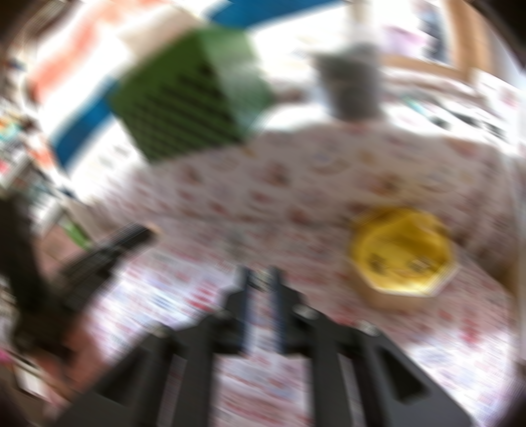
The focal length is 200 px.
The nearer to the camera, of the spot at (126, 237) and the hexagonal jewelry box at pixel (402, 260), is the spot at (126, 237).
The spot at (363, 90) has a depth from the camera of 5.8 inches.
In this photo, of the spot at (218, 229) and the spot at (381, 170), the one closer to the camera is the spot at (381, 170).
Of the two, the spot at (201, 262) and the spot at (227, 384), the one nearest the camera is the spot at (227, 384).
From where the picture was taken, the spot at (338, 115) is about 7.1 inches away.
